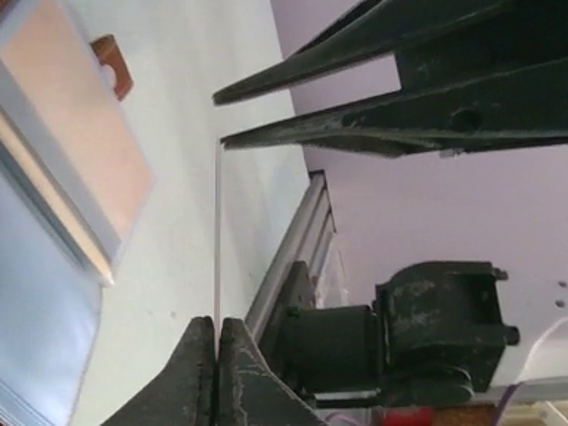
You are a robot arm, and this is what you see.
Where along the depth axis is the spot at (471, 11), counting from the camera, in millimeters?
Relative to the camera, the spot at (471, 11) sits at a depth of 189 mm.
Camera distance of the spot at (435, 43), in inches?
The camera is separated from the spot at (435, 43) by 8.0 in.
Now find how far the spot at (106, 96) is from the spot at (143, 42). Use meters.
A string stretched from the spot at (143, 42) to the spot at (106, 96) would measure 0.092 m.
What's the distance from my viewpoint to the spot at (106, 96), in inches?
The z-distance from the camera to the spot at (106, 96) is 9.4 in.
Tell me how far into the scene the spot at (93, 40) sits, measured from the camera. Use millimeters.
From the viewpoint of this photo, the spot at (93, 40) is 269 mm away.
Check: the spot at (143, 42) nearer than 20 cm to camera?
No
